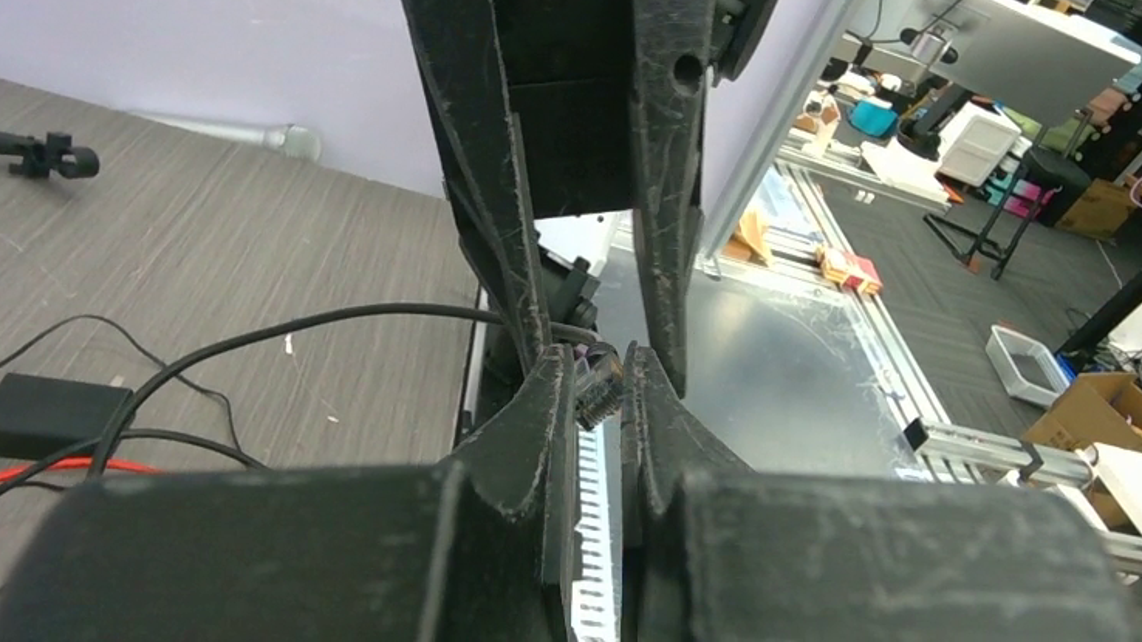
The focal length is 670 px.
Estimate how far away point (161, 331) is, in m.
0.534
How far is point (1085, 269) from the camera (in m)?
4.227
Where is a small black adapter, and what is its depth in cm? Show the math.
Pixel: (47, 413)
Opposite edges: (46, 455), (55, 380)
Size in the image = √((55 − 46)² + (455 − 380)²) = 76 px
Physical size ≈ 4.9 cm
Depth = focal length × physical size ÷ size in the image = 670 × 4.9 ÷ 76 = 43.2 cm
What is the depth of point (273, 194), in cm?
71.3
